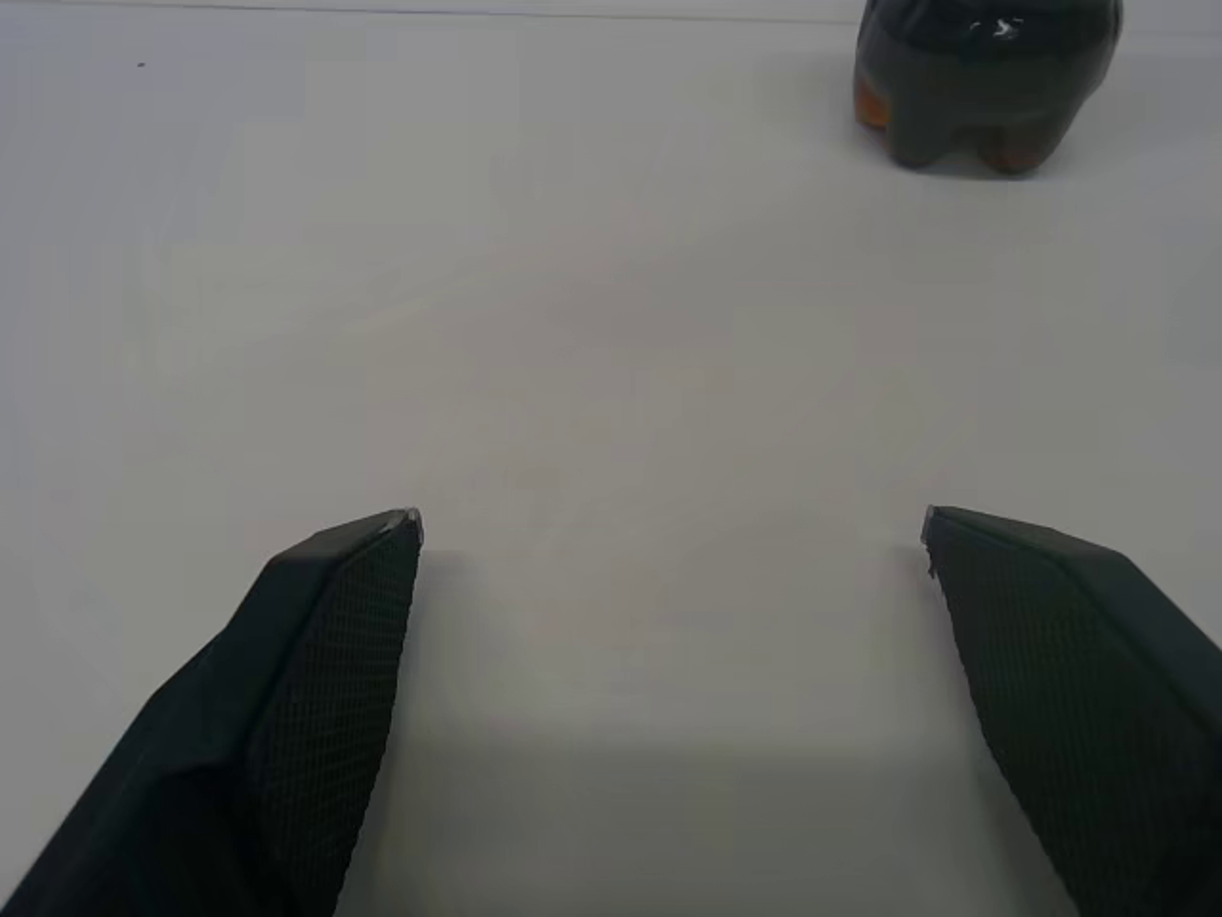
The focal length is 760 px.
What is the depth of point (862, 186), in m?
0.184
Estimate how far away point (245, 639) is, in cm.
6.5
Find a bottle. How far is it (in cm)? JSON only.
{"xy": [999, 75], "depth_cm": 15.9}
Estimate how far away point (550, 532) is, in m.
0.117
